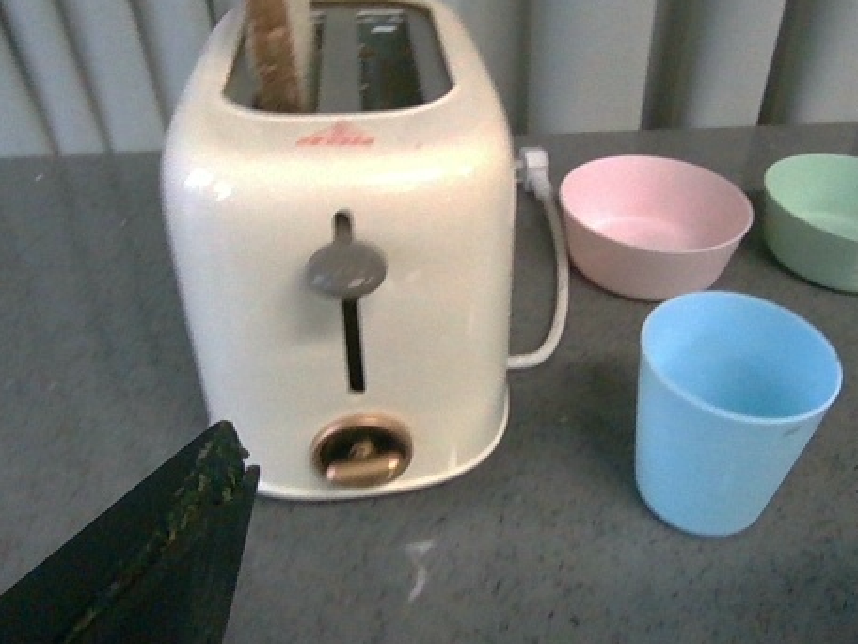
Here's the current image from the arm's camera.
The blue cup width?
roughly 6.8 cm

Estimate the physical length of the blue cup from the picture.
roughly 10.0 cm

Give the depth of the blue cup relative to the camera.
roughly 32.6 cm

